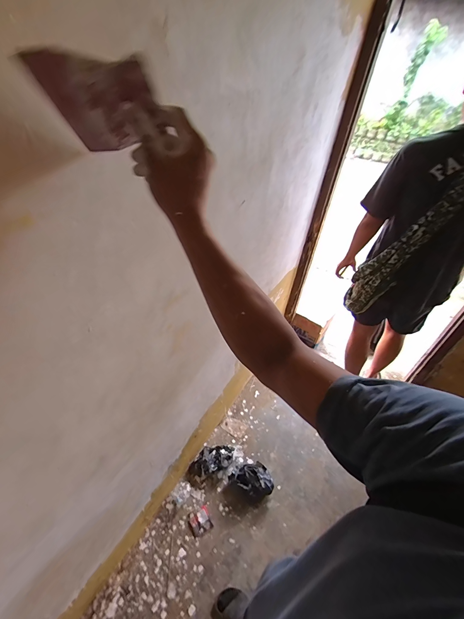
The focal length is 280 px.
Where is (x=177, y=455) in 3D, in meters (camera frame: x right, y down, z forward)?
(-0.221, 0.594, 1.156)

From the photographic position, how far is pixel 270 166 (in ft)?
2.60

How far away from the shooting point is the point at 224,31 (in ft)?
1.54

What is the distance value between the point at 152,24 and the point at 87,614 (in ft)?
5.12

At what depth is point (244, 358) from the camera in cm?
40.4

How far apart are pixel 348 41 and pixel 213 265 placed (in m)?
0.93

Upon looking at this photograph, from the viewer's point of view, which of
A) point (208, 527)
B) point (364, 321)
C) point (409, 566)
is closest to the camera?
point (409, 566)

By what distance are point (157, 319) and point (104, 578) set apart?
1008mm

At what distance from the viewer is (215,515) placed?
1220 millimetres

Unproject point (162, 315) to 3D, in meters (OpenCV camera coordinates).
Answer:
(-0.162, 0.015, 0.663)

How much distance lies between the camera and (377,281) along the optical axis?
3.986ft

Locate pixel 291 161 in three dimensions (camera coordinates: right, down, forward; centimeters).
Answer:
(18.5, -46.0, 88.4)

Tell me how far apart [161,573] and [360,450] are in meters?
1.23

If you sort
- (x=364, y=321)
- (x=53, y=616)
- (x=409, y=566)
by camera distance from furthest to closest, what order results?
(x=364, y=321)
(x=53, y=616)
(x=409, y=566)

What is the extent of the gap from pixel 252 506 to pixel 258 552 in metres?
0.16

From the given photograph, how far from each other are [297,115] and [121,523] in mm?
1354

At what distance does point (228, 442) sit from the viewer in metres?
1.46

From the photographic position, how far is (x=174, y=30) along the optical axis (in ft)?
1.26

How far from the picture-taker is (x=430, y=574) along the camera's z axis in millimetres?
178

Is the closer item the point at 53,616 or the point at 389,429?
the point at 389,429

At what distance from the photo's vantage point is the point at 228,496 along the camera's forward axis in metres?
1.27

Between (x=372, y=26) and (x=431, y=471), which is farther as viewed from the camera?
(x=372, y=26)

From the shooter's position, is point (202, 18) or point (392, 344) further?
point (392, 344)
